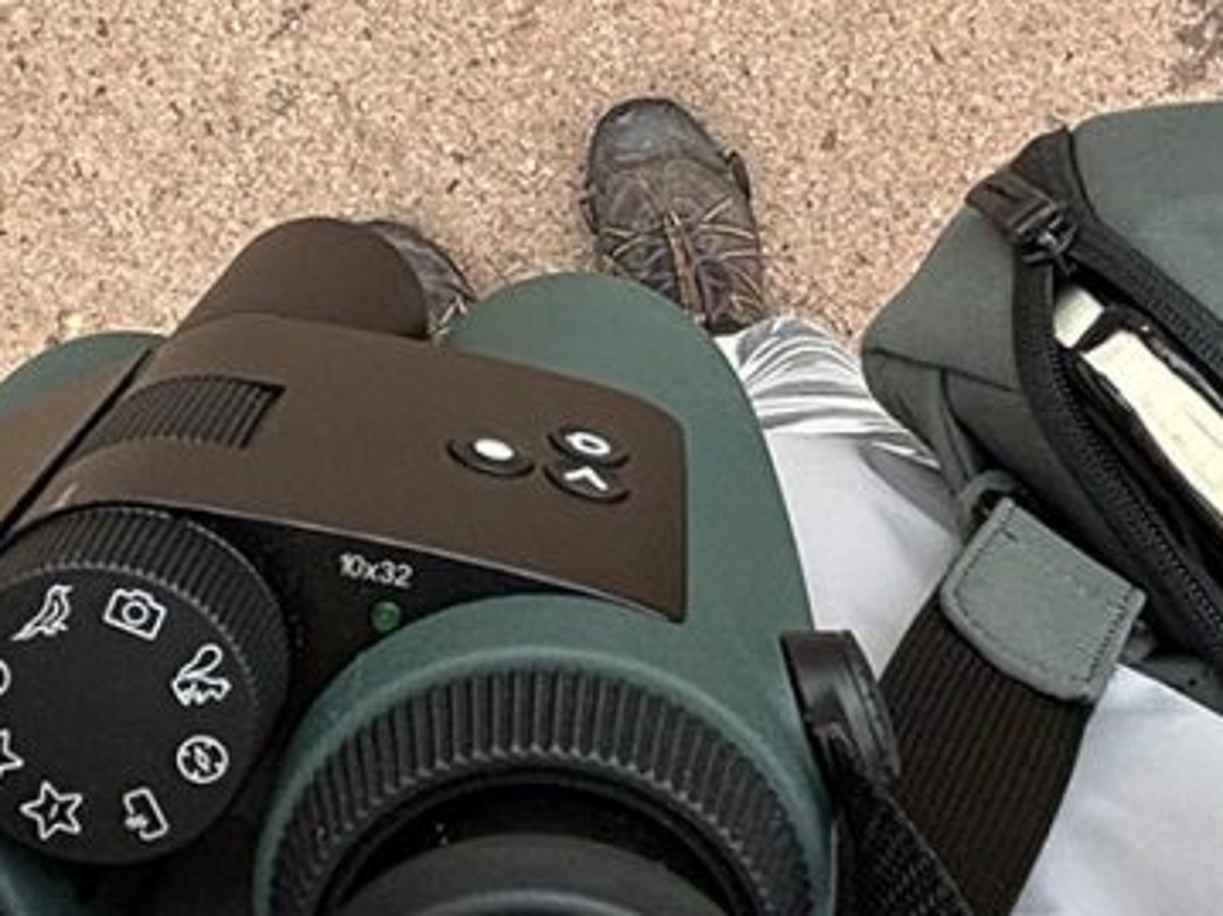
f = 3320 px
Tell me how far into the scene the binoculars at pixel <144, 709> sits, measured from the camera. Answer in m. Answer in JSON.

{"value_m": 0.321}

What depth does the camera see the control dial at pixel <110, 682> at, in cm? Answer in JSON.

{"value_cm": 31.9}

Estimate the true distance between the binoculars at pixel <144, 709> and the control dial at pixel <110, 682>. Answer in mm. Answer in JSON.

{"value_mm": 5}

